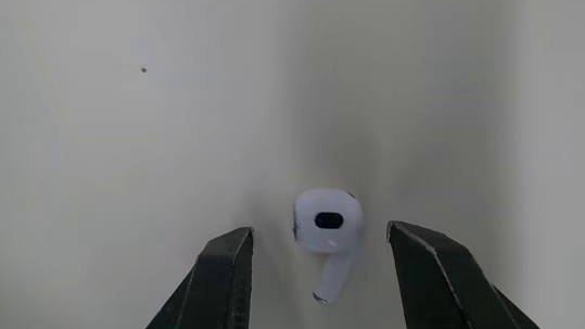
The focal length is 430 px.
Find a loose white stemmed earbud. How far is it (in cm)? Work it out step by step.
Position in the image: (327, 226)
Endpoints: (303, 246), (359, 246)
Span in the image = 359 - 303 = 56 px
Real span ~ 1.4 cm
Depth = focal length * real span / span in the image = 430 * 1.4 / 56 = 10.8 cm
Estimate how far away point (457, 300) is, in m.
0.066
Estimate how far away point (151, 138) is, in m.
0.099
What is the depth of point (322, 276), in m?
0.107
